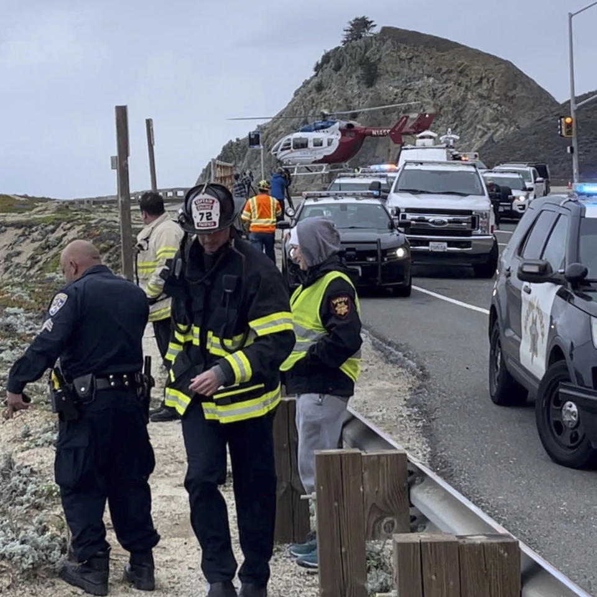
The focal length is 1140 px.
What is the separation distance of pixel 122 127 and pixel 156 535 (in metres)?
7.49

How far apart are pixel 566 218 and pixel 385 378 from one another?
129 inches

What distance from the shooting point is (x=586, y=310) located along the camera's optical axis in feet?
24.9

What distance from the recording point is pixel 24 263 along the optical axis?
36.6 meters

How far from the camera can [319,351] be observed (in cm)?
570

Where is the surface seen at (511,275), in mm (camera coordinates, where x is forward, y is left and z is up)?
(9820, -1836, 201)

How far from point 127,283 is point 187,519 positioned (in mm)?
1742

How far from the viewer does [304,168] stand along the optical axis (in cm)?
7700

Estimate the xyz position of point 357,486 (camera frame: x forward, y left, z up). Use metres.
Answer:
(4.70, -0.24, -0.78)

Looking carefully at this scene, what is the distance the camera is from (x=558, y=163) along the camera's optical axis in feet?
240

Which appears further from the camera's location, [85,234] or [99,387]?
[85,234]

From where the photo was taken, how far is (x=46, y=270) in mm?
31688

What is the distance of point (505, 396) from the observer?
32.6 ft

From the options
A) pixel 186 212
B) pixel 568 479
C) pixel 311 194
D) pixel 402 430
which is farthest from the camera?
pixel 311 194

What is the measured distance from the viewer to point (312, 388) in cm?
577

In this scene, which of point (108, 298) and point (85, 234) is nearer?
point (108, 298)

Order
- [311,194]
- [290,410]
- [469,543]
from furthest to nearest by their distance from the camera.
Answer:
[311,194] → [290,410] → [469,543]

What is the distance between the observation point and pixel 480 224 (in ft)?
71.6

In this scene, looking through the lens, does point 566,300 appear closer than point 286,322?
No

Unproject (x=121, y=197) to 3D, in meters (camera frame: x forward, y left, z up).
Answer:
(12.59, 1.95, 1.12)

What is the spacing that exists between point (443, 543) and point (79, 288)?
272cm

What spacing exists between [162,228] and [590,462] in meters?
3.62

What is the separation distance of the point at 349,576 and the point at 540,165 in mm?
49166
